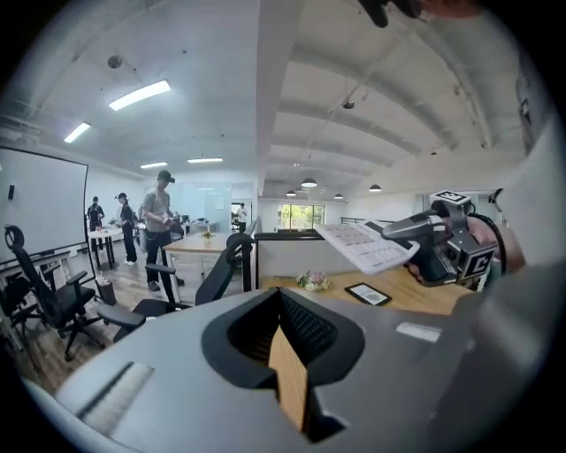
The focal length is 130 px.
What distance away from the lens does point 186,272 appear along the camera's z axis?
90.84 inches

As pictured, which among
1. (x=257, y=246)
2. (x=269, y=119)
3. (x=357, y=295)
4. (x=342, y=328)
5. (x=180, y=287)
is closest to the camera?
(x=342, y=328)

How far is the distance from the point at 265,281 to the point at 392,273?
879 millimetres

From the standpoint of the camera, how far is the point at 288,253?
809 mm

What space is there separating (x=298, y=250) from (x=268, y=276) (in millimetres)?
247

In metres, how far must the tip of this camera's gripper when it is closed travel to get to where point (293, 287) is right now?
0.64

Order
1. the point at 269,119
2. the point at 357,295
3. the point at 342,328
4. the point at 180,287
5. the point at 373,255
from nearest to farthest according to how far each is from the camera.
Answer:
1. the point at 342,328
2. the point at 373,255
3. the point at 357,295
4. the point at 269,119
5. the point at 180,287

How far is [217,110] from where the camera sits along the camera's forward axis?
2462 mm

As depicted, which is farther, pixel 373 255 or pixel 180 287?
pixel 180 287

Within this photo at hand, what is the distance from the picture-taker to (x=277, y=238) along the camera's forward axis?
2.623 feet

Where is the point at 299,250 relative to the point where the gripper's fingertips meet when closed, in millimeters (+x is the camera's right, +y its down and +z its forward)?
(104, 107, 707)

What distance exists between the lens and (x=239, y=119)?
2951mm

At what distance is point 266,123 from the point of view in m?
1.32

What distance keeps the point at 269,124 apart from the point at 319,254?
151.7 centimetres

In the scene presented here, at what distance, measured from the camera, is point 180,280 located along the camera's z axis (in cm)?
188.6

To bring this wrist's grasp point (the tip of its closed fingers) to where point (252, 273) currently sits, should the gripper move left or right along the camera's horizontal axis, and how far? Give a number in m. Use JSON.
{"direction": "left", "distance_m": 0.221}

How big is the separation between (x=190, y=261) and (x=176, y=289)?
5.537ft

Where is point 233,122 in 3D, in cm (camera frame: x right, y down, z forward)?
(-134.0, -285.0, 303.2)

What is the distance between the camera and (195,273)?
7.572 ft

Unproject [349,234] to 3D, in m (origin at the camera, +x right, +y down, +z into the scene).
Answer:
(0.109, 0.016, 0.199)

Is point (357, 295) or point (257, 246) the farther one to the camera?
point (257, 246)

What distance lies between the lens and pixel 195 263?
2771 mm

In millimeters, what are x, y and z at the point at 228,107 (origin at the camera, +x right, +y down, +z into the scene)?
(-1261, -2818, 2438)

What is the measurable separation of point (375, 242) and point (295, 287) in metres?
0.59

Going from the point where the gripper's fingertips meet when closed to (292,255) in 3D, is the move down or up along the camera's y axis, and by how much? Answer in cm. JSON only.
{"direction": "down", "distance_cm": 13.3}

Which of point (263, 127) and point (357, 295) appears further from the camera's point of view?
point (263, 127)

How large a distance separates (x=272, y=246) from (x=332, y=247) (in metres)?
0.40
